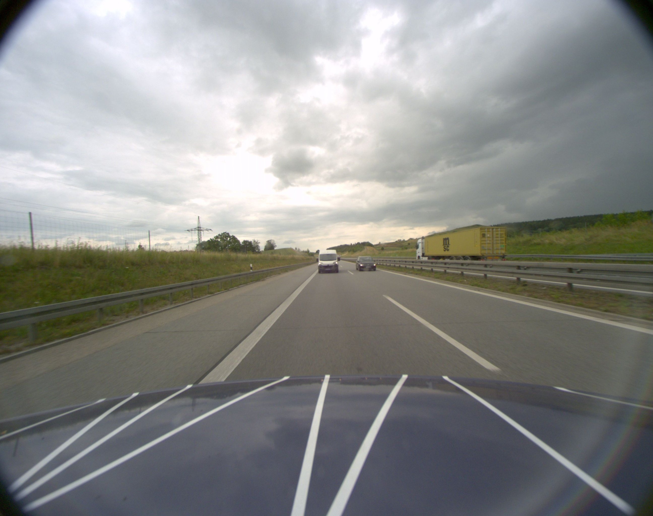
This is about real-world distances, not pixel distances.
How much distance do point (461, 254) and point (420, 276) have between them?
10.3m

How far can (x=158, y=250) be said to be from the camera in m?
14.2

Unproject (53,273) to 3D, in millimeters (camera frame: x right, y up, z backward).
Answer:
(-8919, -420, -7465)

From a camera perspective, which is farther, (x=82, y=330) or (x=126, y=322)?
(x=126, y=322)

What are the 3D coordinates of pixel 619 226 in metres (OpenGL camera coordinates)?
(27.85, 3.22, -21.88)

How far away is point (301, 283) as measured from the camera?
1544cm

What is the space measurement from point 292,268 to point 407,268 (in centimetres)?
2135

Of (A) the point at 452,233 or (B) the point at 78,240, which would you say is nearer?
(B) the point at 78,240

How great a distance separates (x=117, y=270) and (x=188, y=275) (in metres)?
3.65

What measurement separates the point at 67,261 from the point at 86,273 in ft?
2.09

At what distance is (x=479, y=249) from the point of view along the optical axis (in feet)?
69.6

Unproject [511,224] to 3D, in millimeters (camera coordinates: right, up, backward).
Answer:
(15039, 2938, -18774)

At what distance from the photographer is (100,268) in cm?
913

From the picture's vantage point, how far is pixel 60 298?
21.7ft

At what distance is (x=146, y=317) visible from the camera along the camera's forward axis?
7279 mm

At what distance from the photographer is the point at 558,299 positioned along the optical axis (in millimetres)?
7204

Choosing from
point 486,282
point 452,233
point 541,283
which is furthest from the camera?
point 452,233

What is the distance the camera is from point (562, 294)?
7.65 meters

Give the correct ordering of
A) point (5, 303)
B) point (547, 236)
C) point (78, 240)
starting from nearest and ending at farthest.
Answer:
point (5, 303), point (78, 240), point (547, 236)

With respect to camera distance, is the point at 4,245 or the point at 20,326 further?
the point at 4,245

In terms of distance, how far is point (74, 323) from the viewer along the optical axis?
5.90 meters

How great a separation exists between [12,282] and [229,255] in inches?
615

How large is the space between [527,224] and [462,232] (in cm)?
565
